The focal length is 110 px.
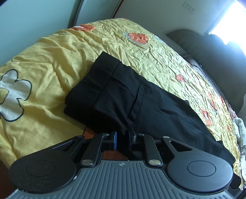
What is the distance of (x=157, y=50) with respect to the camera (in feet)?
1.66

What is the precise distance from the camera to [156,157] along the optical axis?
0.213ft

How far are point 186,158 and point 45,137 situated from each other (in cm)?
15.2

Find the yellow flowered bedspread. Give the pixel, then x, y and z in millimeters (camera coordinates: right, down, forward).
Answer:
[46,61], at (-143, -79, 173)

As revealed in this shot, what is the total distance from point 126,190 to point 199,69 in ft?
4.60

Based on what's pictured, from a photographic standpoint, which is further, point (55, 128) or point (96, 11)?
point (96, 11)

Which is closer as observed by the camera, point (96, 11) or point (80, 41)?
point (80, 41)

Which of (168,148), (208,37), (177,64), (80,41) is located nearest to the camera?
(168,148)

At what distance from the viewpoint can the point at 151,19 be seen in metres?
1.25

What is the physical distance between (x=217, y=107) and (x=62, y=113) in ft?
2.83

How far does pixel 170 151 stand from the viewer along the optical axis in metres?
0.07

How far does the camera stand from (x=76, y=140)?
85 mm

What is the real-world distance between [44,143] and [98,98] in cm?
9.6

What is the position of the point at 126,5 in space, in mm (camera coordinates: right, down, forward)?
(57, -1398, 1216)

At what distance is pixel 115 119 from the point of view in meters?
0.15

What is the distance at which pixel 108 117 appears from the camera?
0.15 m

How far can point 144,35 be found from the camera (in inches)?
21.29

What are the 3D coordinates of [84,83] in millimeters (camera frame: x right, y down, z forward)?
(-57, -29, 167)

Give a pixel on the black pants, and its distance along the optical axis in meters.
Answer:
(123,97), 0.188 meters
